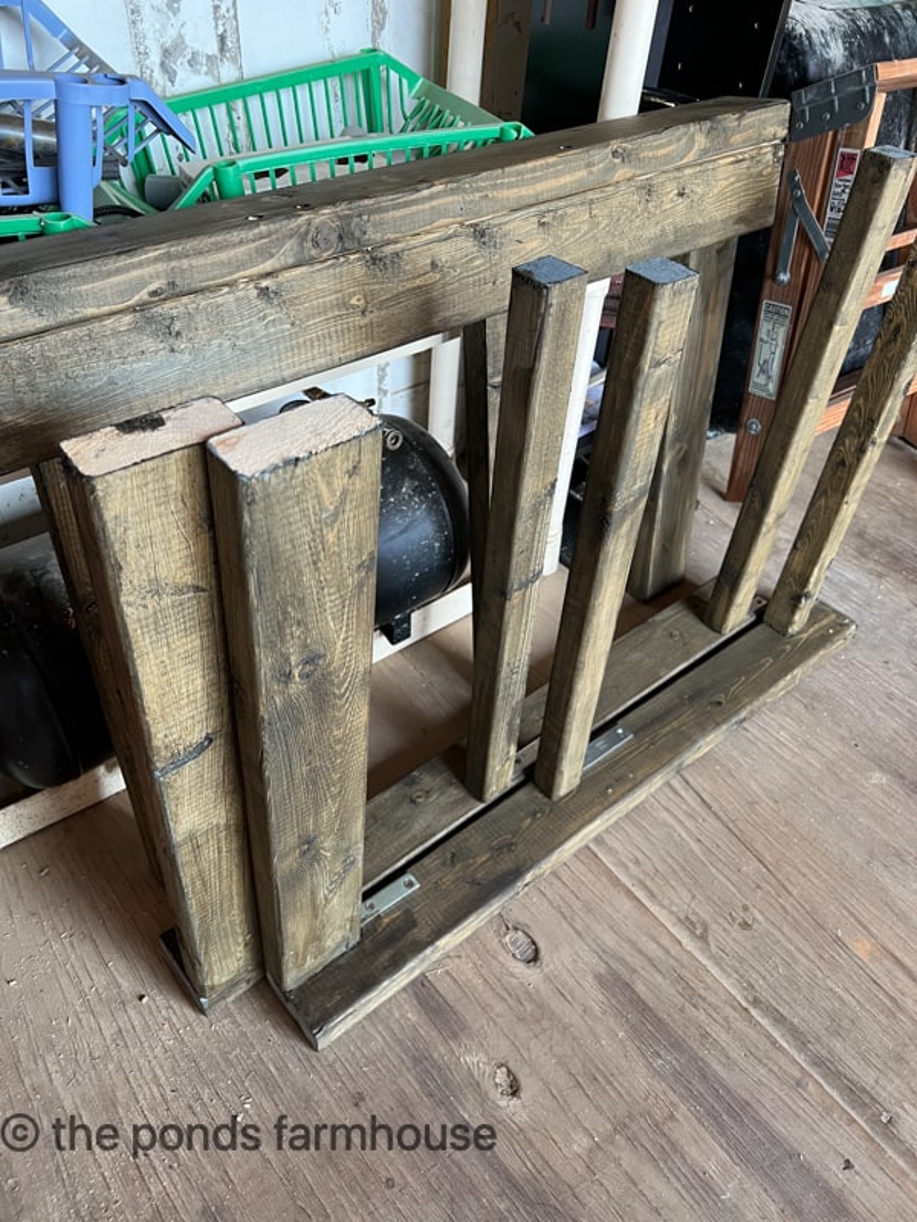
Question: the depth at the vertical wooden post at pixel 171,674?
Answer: Depth: 96.8 centimetres.

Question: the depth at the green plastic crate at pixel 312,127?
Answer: Depth: 141.4 centimetres.

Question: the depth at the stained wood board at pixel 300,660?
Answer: Depth: 99.0 centimetres.

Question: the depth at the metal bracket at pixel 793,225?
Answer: Depth: 158.9 centimetres.

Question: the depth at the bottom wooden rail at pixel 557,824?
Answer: Depth: 136.4 centimetres.

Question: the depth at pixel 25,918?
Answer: Depth: 130.1 centimetres.

